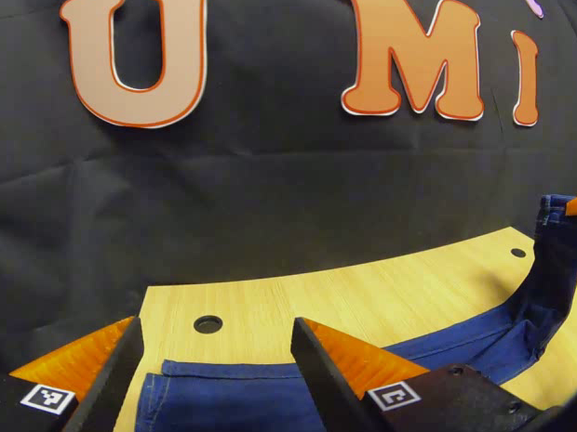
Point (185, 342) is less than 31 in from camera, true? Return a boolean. True
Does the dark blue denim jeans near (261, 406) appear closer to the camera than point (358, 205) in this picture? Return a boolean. True
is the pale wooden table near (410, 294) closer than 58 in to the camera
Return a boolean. True
